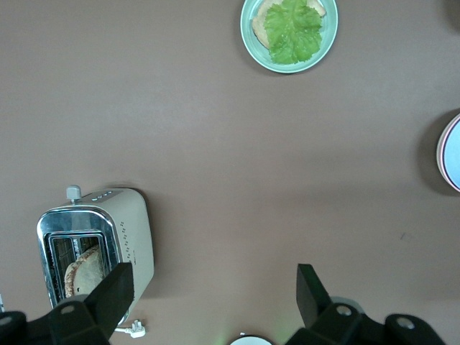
Is the cream toaster less than 80 cm from the gripper's fingertips?
A. No
B. Yes
Answer:
B
